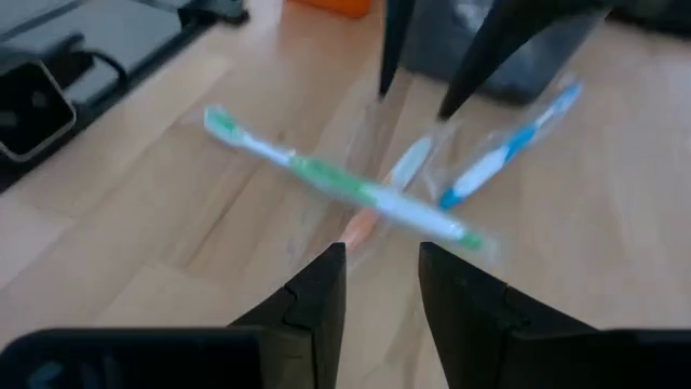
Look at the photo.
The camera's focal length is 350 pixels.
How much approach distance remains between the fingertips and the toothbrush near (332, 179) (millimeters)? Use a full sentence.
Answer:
The approach depth from the fingertips to the toothbrush near (332, 179) is about 99 mm.
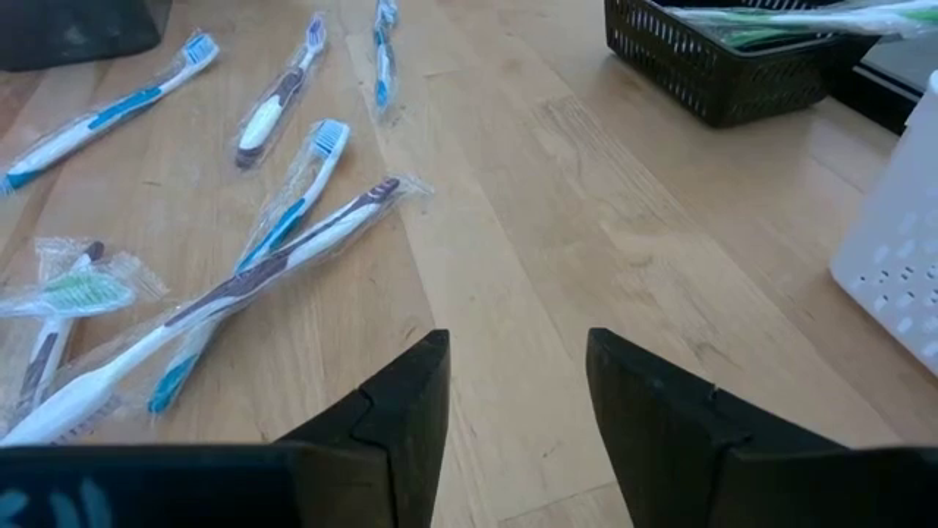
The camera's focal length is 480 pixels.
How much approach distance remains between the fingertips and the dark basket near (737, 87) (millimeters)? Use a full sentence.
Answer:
The approach depth from the fingertips to the dark basket near (737, 87) is about 182 mm.
